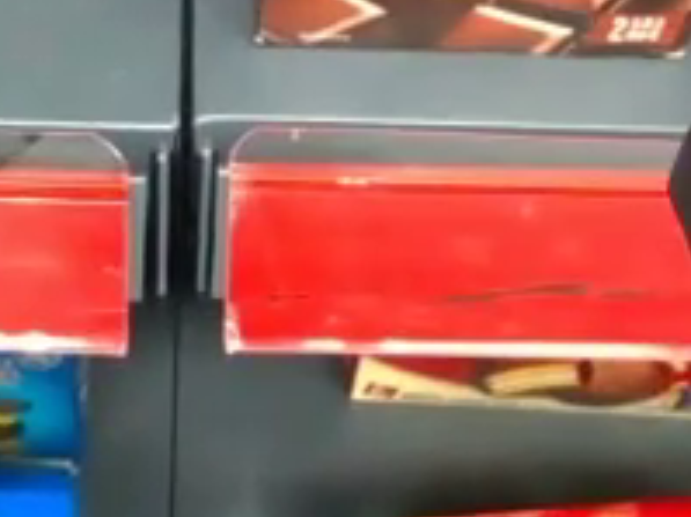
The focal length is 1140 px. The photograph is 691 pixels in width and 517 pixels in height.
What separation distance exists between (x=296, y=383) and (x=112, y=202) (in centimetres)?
44.8

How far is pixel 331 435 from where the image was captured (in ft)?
2.122

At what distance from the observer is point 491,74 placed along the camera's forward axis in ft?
0.791

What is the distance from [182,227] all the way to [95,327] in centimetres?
2.8

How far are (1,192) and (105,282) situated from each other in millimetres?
29

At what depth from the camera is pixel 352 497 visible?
62.8 cm

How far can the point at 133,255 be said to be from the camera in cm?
22.9

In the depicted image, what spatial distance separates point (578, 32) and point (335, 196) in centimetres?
6.2

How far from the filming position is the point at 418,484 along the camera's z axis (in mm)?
638

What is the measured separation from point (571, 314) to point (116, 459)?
0.428 m

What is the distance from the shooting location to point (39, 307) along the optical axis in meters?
0.231

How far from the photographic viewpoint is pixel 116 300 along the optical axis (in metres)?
0.232

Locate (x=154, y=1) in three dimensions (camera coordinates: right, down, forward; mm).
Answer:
(-43, -57, 246)

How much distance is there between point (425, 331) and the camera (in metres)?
0.242

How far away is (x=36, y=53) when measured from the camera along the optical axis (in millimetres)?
232

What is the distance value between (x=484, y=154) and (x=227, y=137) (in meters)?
0.051

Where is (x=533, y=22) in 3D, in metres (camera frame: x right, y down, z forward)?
(0.037, -0.049, 0.238)

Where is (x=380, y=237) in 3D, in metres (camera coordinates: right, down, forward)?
(0.006, -0.004, 0.231)
